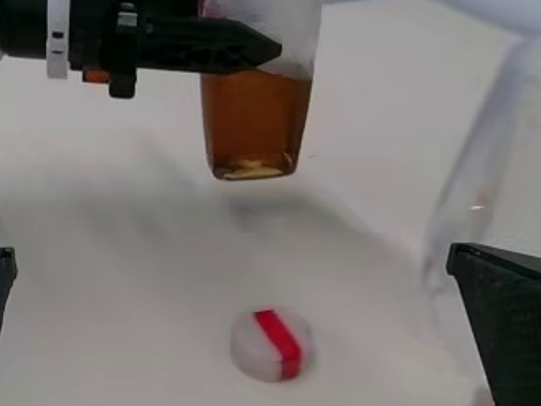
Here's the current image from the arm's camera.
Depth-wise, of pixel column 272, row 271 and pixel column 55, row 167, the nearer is pixel column 272, row 271.
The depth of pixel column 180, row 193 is 43.0 cm.
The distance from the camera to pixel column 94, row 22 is 32.0 cm.
